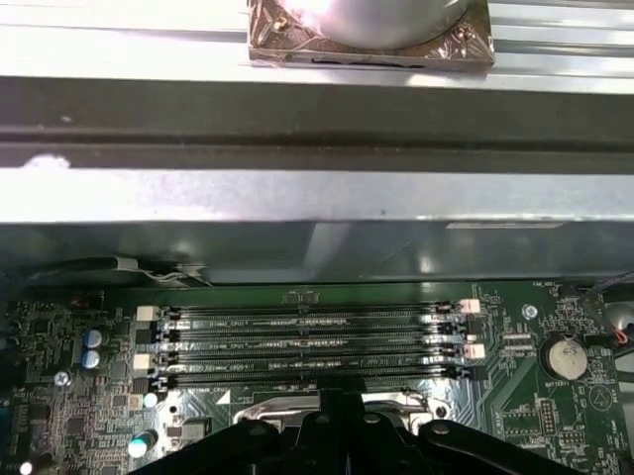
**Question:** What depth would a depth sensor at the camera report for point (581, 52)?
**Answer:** 0.271m

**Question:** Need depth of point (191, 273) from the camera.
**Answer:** 0.173m

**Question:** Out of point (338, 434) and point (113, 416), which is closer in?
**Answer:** Point (338, 434)

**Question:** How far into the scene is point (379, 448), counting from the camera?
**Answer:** 0.093m

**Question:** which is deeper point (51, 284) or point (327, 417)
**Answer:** Point (51, 284)

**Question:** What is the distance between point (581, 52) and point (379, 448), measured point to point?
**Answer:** 0.307m

